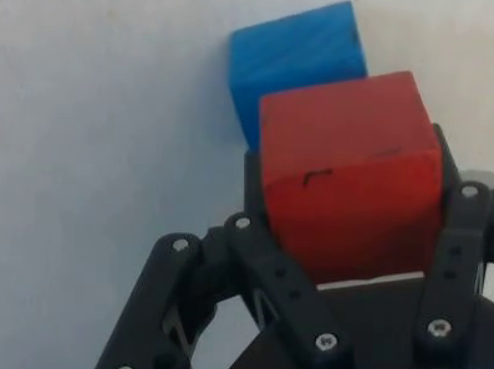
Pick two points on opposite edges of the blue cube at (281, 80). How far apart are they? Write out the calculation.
Real size ≈ 4.8 cm
Edges: (231, 94), (363, 59)
Size in pixels = √((363 - 231)² + (94 - 59)²) = 137 px
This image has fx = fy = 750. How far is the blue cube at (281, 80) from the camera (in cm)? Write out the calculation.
Distance from the camera = focal length × real size / size in pixels = 750 × 4.8 / 137 = 26.3 cm
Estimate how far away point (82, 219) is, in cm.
36.7
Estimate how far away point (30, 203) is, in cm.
36.2
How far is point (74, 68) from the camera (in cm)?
31.8
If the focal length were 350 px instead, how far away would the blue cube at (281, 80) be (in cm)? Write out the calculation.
Distance from the camera = focal length × real size / size in pixels = 350 × 4.8 / 137 = 12.3 cm
